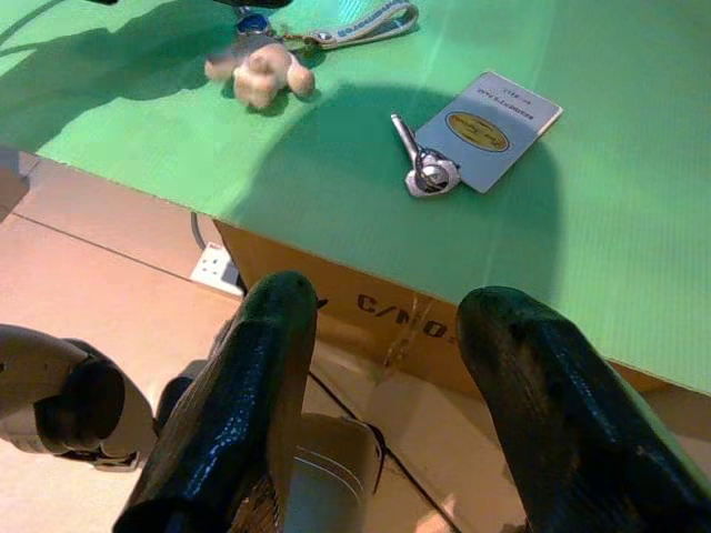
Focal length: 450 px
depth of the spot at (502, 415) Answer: Around 8.4 cm.
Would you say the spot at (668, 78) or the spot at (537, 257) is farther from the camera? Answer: The spot at (668, 78).
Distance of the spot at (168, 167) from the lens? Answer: Around 23.2 cm.
